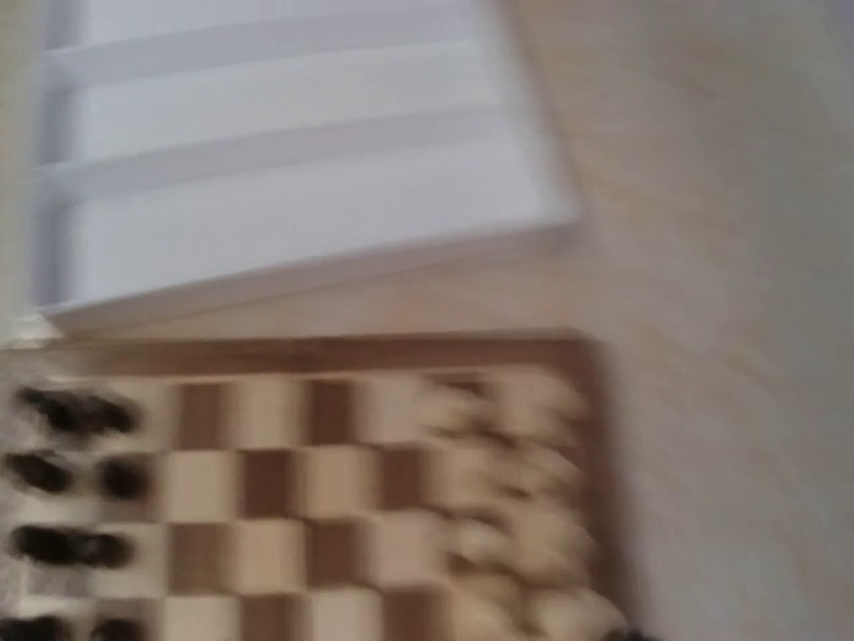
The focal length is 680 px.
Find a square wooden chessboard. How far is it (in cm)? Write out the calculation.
Pixel: (410, 488)
Endpoints: (76, 488), (614, 488)
Size in the image = 614 - 76 = 538 px
Real size ≈ 24.0 cm
Depth = focal length * real size / size in the image = 680 * 24.0 / 538 = 30.3 cm
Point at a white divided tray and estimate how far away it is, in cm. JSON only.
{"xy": [238, 150], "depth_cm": 34.8}
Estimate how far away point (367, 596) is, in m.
0.270
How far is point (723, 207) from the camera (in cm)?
40.6
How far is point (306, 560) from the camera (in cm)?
27.2
